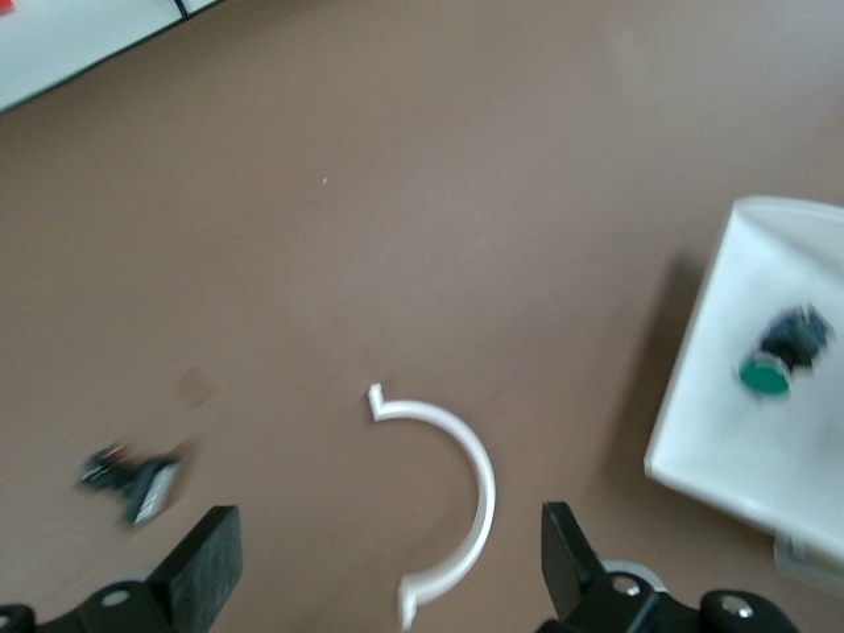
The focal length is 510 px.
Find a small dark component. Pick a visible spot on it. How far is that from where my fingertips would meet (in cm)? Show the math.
Where the fingertips would meet: at (394, 515), depth ≈ 16.4 cm
Small dark component: at (145, 482), depth ≈ 38.4 cm
Ahead = object depth − fingertip depth = 38.4 − 16.4 = 22.0 cm
Right of the fingertips ≈ -20.2 cm
Down from the fingertips ≈ 5.9 cm
Distance = √(ahead² + right² + down²) = √(22.0² + (-20.2)² + 5.9²) = 30.4 cm
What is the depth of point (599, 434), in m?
0.482
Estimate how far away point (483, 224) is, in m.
0.491
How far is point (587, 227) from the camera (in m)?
0.509
